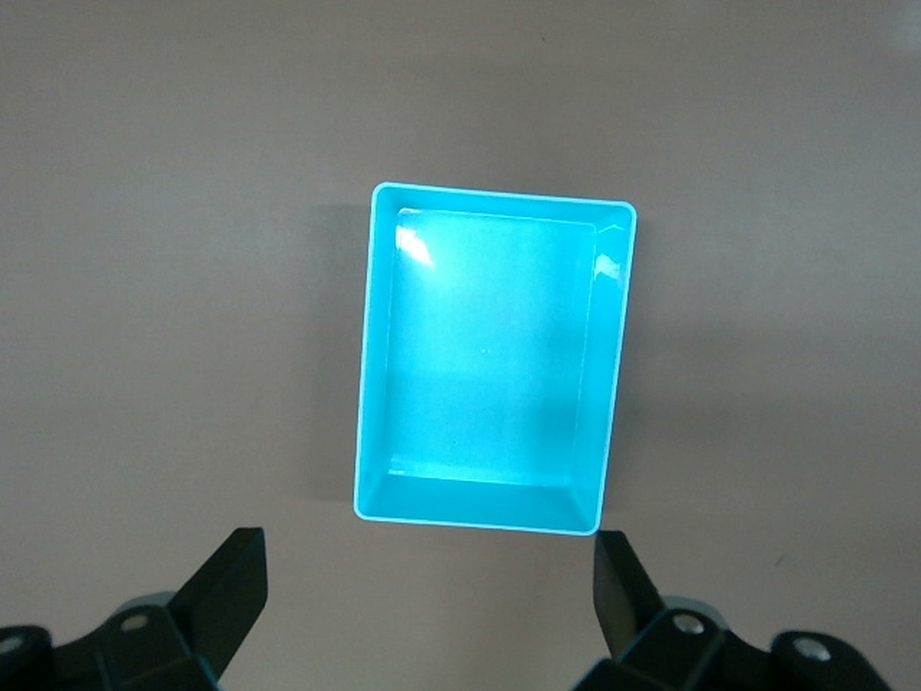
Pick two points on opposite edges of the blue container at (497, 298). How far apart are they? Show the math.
Real span ≈ 24.5 cm
Edge pixels: (362, 349), (616, 370)
Span in pixels = sqrt((616 - 362)^2 + (370 - 349)^2) = 255 px
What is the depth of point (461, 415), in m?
0.634
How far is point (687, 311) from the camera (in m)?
0.622
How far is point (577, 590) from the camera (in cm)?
66.4
